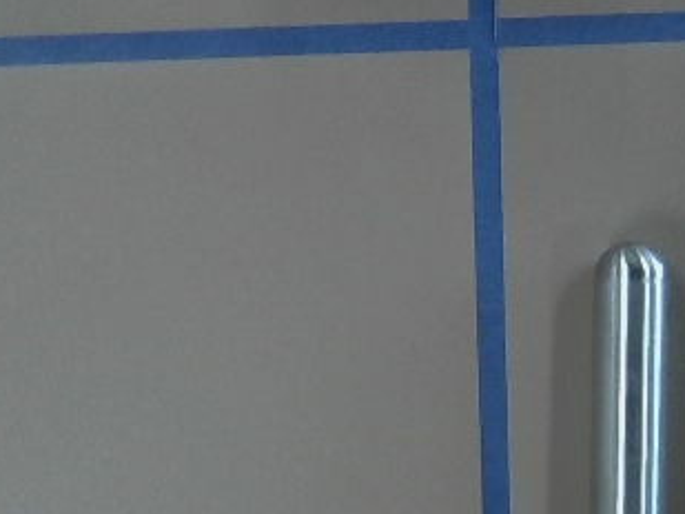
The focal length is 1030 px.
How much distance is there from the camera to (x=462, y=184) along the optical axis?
35.6 cm

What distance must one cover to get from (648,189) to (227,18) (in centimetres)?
15.5

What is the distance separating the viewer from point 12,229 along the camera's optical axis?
369 millimetres

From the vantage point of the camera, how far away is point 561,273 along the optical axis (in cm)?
35.4

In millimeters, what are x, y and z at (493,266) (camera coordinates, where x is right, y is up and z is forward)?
(52, -3, 356)

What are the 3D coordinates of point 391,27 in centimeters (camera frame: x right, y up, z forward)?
(1.7, 7.7, 35.7)

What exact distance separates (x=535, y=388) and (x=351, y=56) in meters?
0.131

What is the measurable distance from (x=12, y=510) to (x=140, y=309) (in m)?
0.087

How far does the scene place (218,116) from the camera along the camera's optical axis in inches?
14.26

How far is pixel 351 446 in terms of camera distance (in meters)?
0.361

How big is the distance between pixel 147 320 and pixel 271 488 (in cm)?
7.4

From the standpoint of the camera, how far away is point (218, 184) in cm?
36.3

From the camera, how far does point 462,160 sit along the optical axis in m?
0.356

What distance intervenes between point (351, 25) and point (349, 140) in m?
0.039

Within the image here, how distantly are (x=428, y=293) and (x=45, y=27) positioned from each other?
16.0cm

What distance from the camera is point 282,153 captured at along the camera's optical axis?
0.361 metres

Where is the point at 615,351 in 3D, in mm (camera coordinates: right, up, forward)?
(91, -31, 340)

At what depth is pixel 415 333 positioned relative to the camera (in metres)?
0.359
